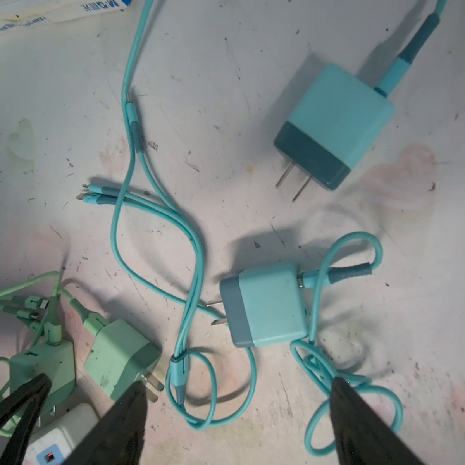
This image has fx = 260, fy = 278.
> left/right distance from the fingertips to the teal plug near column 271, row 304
2.2 centimetres right
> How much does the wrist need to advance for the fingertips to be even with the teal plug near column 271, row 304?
5.6 centimetres
